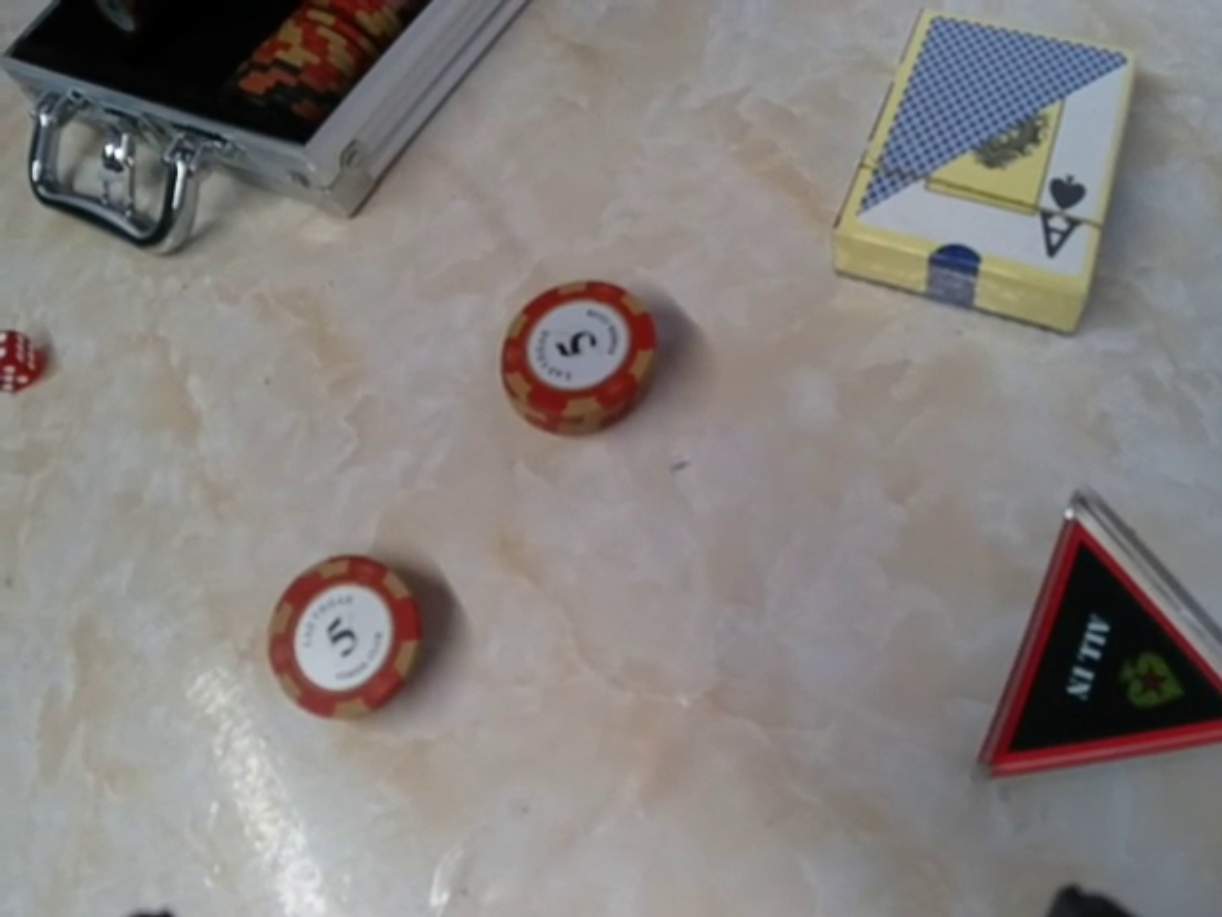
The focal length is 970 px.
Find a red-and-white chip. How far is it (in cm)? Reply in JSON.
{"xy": [346, 621], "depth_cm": 23.1}
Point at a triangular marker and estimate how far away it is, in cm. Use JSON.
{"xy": [1114, 679], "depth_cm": 19.3}
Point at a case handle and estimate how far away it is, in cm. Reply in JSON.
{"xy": [111, 211], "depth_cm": 32.7}
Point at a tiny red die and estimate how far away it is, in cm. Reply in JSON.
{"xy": [27, 367], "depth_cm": 30.9}
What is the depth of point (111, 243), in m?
0.335
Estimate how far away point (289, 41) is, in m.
0.289
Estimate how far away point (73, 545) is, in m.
0.279
